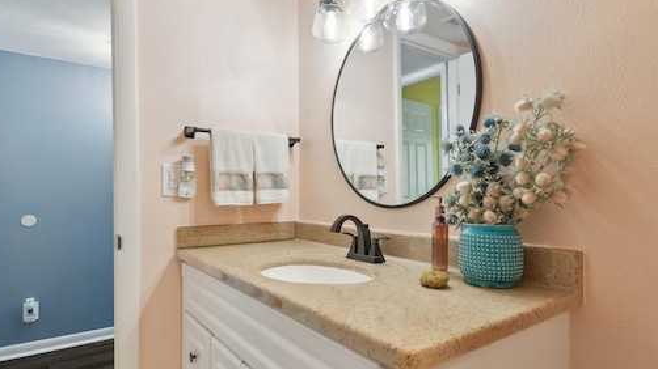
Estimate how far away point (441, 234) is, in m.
0.94
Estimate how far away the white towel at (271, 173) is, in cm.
158.6
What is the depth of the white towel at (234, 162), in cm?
148.1
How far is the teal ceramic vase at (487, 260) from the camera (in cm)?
82.9
